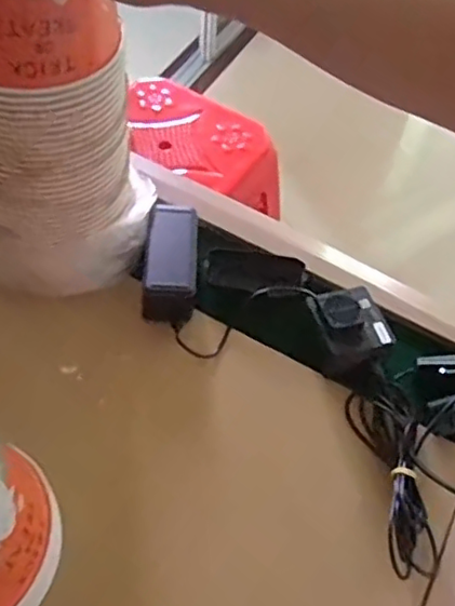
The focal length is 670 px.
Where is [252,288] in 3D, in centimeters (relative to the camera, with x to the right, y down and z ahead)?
(2.7, -1.5, 72.3)

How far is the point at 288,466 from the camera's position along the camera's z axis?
669mm

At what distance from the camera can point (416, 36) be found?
1.137ft

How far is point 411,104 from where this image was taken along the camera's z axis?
37.0 centimetres

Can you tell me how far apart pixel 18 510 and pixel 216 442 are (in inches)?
9.39

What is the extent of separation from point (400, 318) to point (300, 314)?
0.386ft

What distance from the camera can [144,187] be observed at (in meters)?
0.756

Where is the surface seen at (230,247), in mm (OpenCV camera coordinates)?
(4, -63, 765)

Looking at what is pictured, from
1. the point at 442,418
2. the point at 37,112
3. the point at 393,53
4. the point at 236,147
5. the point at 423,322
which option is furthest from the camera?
the point at 236,147

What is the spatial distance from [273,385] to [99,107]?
31.9cm

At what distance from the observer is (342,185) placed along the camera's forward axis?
6.314 feet

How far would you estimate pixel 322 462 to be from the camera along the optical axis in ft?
2.170

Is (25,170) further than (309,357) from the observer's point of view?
No

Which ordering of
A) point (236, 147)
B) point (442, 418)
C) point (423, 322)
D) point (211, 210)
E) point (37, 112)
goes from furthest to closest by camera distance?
1. point (236, 147)
2. point (211, 210)
3. point (423, 322)
4. point (442, 418)
5. point (37, 112)

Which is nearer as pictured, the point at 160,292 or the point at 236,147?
the point at 160,292

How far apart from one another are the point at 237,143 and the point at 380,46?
2.504 ft

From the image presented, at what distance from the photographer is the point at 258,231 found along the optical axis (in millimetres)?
782

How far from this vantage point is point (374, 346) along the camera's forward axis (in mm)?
673

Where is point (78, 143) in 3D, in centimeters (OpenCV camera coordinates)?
(-13.4, -14.4, 60.1)

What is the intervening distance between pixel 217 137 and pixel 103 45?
0.550 metres

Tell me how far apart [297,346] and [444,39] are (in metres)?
0.400

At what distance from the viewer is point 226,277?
73.8 centimetres

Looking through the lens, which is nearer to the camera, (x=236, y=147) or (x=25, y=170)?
(x=25, y=170)
